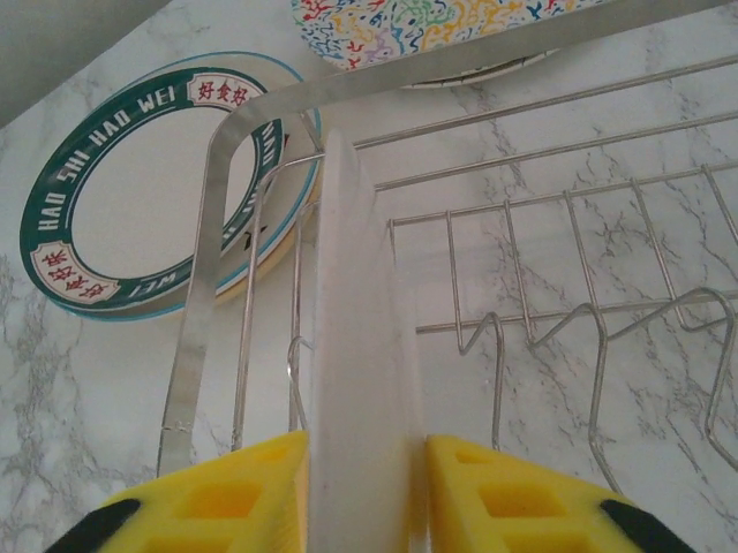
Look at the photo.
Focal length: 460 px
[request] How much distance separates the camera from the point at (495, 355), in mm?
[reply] The distance between the lens and the point at (495, 355) is 230 millimeters.
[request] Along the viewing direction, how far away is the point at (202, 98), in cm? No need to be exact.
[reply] Looking through the camera, the point at (202, 98) is about 31 centimeters away.
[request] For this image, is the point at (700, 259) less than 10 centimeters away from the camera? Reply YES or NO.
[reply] NO
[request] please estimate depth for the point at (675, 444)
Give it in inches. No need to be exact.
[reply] The point at (675, 444) is at a depth of 8 inches.
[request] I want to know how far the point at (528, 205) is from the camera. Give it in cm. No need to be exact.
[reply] The point at (528, 205) is at a depth of 25 centimeters.
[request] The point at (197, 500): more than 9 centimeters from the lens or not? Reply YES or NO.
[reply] NO
